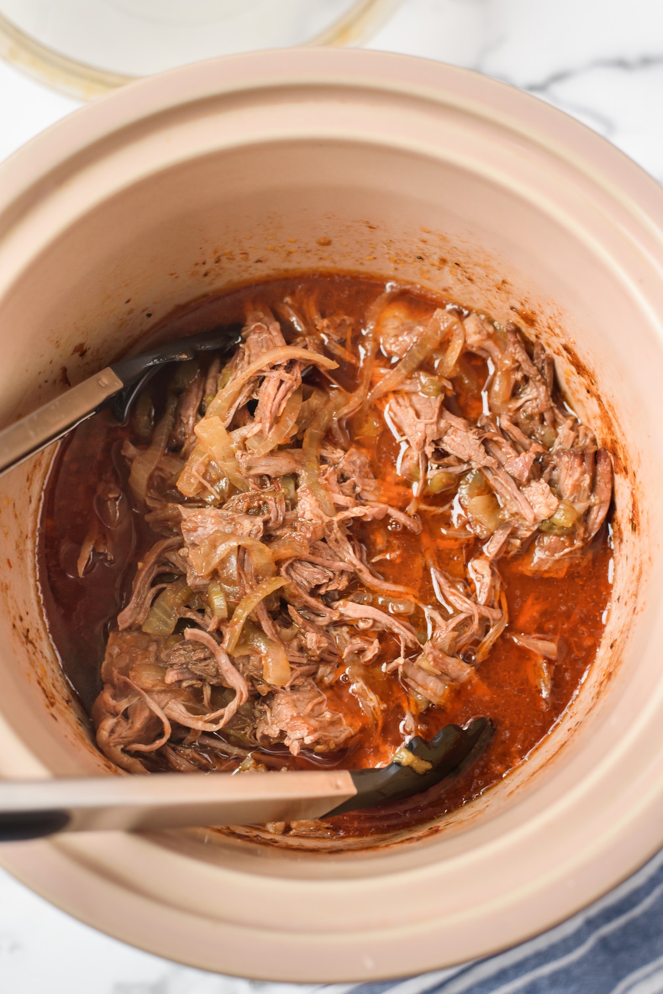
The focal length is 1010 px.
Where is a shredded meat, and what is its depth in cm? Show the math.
Position in the image: (331, 527)
Edge pixels: (100, 738), (546, 352)
Apparent size = sqrt((546 - 100)^2 + (738 - 352)^2) = 590 px
Real size ≈ 19.3 cm
Depth = focal length * real size / apparent size = 1010 * 19.3 / 590 = 33.0 cm
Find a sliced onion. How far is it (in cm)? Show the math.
Position in the image: (257, 367)
Edge pixels: (205, 416), (317, 352)
Apparent size = sqrt((317 - 205)^2 + (416 - 352)^2) = 129 px
Real size ≈ 4.2 cm
Depth = focal length * real size / apparent size = 1010 * 4.2 / 129 = 32.9 cm
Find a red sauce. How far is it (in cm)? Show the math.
Position in the image: (401, 566)
Edge pixels: (56, 463), (577, 690)
Apparent size = sqrt((577 - 56)^2 + (690 - 463)^2) = 568 px
Real size ≈ 18.7 cm
Depth = focal length * real size / apparent size = 1010 * 18.7 / 568 = 33.3 cm
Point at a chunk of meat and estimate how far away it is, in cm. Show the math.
Position in the image: (303, 721)
Edge pixels: (262, 712), (354, 731)
Apparent size = sqrt((354 - 262)^2 + (731 - 712)^2) = 94 px
Real size ≈ 3.0 cm
Depth = focal length * real size / apparent size = 1010 * 3.0 / 94 = 32.2 cm
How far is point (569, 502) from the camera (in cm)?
33.1
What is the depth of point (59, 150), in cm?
27.3
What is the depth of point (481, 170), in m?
0.28
